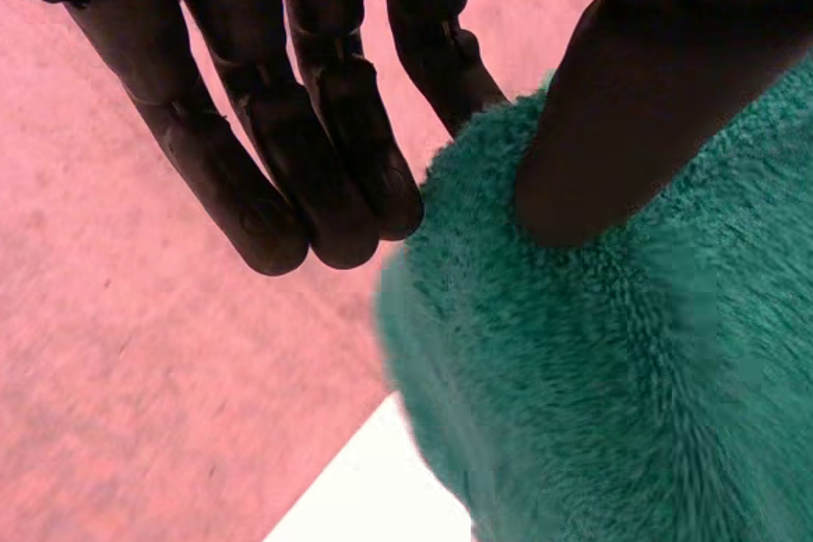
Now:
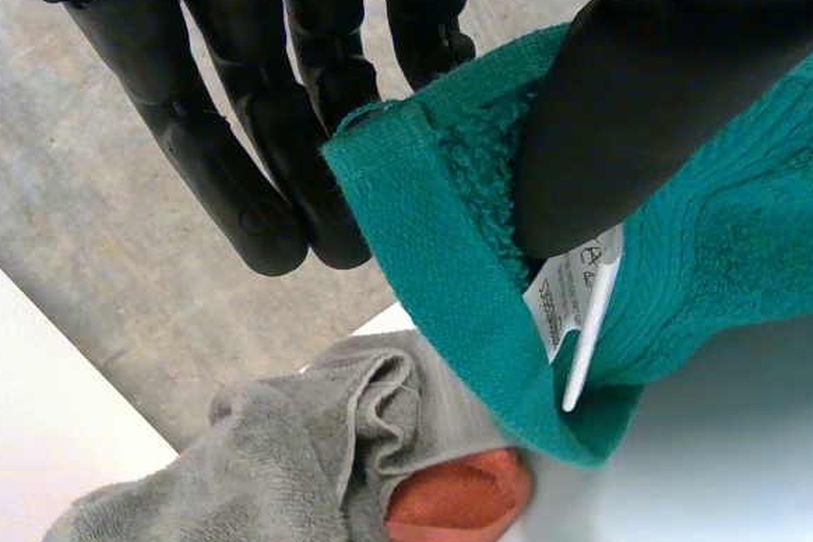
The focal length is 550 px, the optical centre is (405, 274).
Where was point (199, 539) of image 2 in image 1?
out of view
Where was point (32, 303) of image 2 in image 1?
out of view
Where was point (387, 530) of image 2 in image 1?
out of view
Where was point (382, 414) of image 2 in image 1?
out of view
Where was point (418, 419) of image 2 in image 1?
out of view
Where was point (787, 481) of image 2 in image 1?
out of view
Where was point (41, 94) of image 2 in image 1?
out of view
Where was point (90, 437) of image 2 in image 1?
out of view
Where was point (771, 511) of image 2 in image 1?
out of view
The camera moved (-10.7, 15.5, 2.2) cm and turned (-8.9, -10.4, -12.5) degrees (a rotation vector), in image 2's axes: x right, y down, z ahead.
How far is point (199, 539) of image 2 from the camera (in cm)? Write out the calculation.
Same point in image 1: out of view, so can't triangulate
Depth ~ 26.1 cm
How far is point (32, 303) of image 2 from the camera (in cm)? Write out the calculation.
Same point in image 1: out of view, so can't triangulate
Depth ~ 56.6 cm
